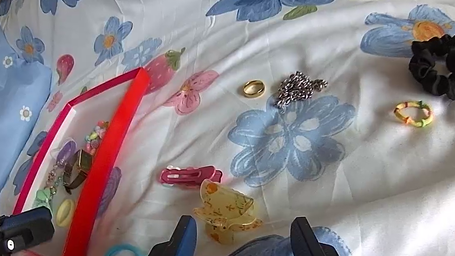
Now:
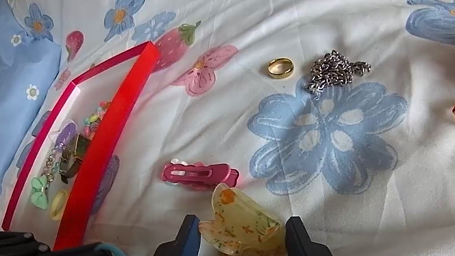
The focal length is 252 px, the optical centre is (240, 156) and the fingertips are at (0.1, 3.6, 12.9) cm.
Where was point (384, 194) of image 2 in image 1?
[334, 178]
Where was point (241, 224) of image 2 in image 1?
[225, 204]
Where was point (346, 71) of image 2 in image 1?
[307, 88]
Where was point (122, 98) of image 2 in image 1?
[120, 118]
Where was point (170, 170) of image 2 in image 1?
[166, 174]
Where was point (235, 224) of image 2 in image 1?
[220, 206]
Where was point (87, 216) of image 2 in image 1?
[93, 219]
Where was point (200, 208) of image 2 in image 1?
[193, 202]
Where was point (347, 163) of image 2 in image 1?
[305, 159]
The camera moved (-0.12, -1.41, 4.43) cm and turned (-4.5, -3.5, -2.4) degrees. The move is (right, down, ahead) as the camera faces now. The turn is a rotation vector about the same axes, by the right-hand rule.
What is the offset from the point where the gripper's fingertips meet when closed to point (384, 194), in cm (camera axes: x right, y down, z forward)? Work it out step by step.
In image 1: (334, 178)
Lens distortion: too large to triangulate
Estimated depth ≈ 11.2 cm
Right of the camera ≈ 7.4 cm
Down from the camera ≈ 1.9 cm
Offset = (right, down, depth) - fingertips = (7.4, 1.9, 11.2) - (0.1, 3.6, 12.9) = (7.3, -1.7, -1.7) cm
Between the fingers? no
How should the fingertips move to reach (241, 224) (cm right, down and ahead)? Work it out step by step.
In image 1: (225, 204)
Lens distortion: small
Without the rotation = (225, 204) rotated by (4.5, 3.5, 2.4) degrees = (239, 183)
Shift in y = 183 - 224 = -41 px
Pixels from centre = 183 - 156 = 27 px
Depth = (focal length * move down - pixels from centre * move ahead) / shift = (252 * (-1.41) - 27 * 4.43) / (-41) = (-355.32 - 119.61) / (-41) = -474.93 / (-41) = 11.6 cm
Right of the camera = (x - centre x) * depth / focal length = (241 - 240) * 11.6 / 252 = 0.0 cm
Down from the camera = (y - centre y) * depth / focal length = (224 - 156) * 11.6 / 252 = 3.1 cm
Offset = (right, down, depth) - fingertips = (0.0, 3.1, 11.6) - (0.1, 3.6, 12.9) = (-0.1, -0.5, -1.3) cm
Between the fingers? yes
